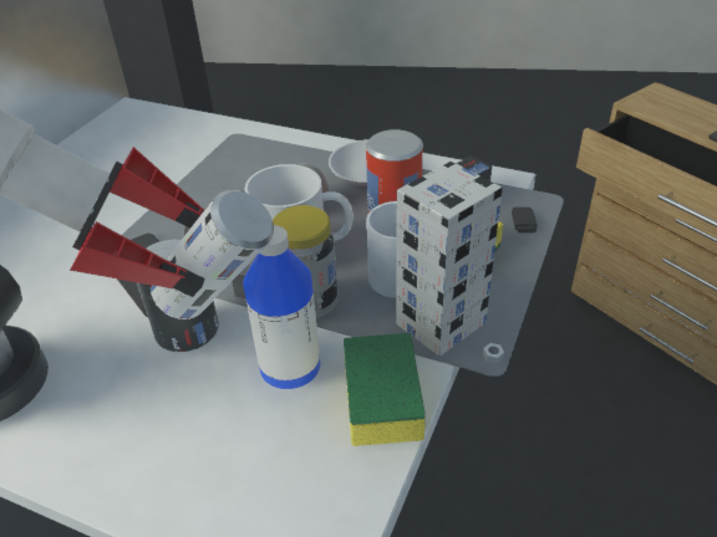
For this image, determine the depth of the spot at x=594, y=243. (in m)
1.907
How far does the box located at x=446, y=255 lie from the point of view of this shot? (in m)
0.661
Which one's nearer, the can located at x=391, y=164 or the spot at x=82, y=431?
spot at x=82, y=431
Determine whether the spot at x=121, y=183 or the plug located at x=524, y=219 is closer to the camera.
spot at x=121, y=183
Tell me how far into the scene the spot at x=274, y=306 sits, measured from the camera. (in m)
0.651
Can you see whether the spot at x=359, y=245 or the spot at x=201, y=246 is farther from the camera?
spot at x=359, y=245
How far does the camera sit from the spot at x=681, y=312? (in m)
1.727
